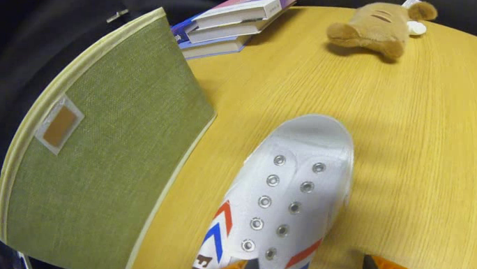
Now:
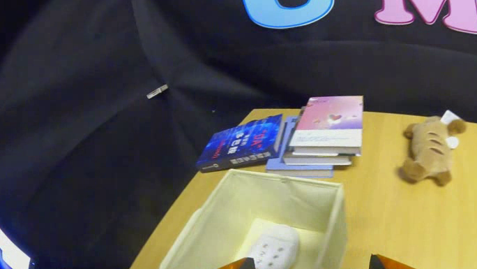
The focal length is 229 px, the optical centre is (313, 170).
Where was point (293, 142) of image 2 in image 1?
[199, 17]
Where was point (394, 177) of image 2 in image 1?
[319, 49]
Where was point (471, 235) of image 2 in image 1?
[430, 129]
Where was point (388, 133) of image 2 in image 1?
[333, 19]
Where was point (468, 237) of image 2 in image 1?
[424, 131]
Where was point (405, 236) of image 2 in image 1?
[305, 115]
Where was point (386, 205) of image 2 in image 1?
[292, 78]
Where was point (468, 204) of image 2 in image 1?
[429, 89]
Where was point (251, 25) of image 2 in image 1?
out of view
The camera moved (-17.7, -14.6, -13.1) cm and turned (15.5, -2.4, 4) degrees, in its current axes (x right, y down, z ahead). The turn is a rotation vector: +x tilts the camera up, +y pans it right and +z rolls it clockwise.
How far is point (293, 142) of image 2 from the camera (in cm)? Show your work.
Match in image 1: (199, 17)
Lens distortion: too large to triangulate
Depth ≈ 51.8 cm
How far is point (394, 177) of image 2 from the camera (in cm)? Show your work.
Match in image 1: (319, 49)
Lens distortion: too large to triangulate
Depth ≈ 51.3 cm
